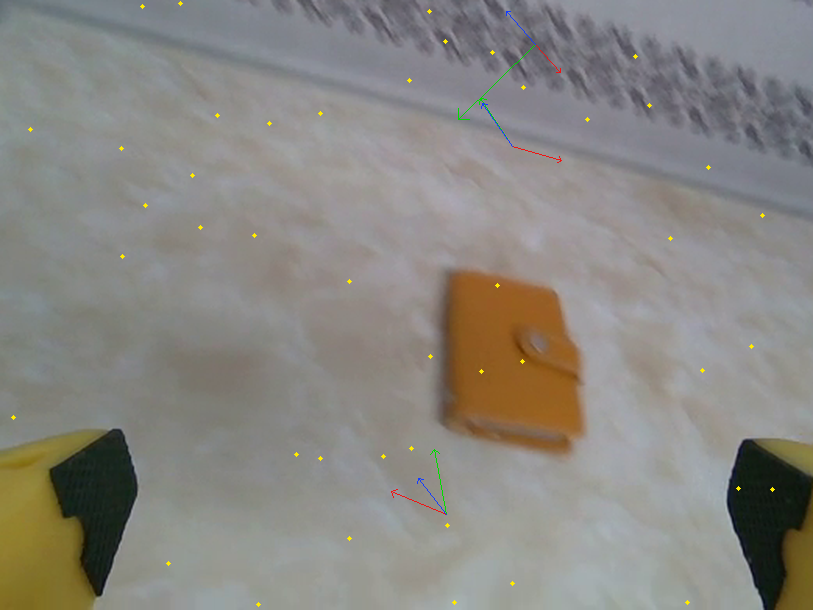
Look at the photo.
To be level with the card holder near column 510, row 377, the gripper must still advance 20.5 cm.
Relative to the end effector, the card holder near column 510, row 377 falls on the right.
